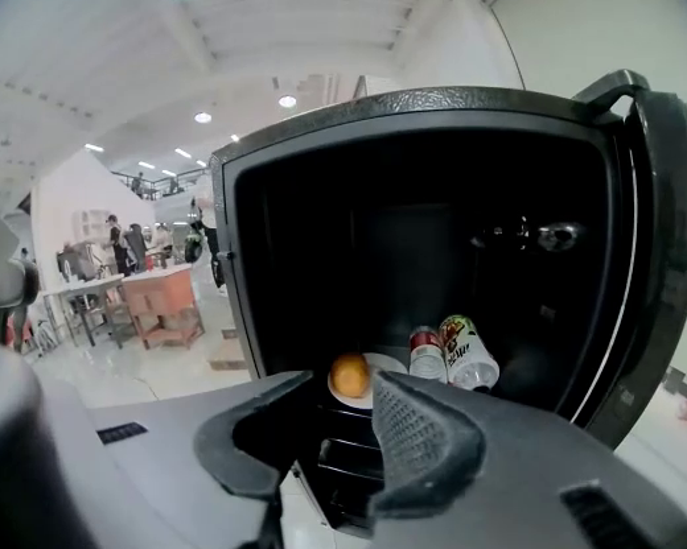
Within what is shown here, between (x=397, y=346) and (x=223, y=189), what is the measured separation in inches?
20.30

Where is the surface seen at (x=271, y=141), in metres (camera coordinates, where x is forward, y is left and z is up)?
(0.166, 0.069, 0.128)

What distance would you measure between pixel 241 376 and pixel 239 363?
130mm

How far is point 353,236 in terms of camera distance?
1.593ft

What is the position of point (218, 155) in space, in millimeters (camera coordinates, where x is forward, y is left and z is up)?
(183, 140, 134)

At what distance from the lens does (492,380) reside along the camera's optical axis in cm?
26.8

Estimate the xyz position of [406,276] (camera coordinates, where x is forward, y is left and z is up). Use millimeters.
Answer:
(468, -150, -5)

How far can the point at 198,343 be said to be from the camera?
1.989 m

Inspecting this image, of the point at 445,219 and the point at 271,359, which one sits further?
the point at 445,219

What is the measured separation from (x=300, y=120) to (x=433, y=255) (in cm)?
38.6

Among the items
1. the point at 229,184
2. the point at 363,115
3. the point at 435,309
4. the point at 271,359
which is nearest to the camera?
the point at 363,115

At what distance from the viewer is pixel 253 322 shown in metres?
0.234

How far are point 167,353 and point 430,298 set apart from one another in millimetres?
2750

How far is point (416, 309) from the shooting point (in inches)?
18.84

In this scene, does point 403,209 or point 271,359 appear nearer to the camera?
point 271,359

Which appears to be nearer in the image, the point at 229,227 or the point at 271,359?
the point at 229,227

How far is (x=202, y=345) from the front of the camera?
197.2 cm

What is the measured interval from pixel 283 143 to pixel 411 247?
1.178 feet

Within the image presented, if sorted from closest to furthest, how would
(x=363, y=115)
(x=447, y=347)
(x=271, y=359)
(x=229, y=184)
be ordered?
(x=363, y=115), (x=229, y=184), (x=271, y=359), (x=447, y=347)

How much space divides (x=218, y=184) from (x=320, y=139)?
12.9cm

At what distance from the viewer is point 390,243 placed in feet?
1.511

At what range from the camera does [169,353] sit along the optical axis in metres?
1.792

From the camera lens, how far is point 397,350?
50.1 centimetres
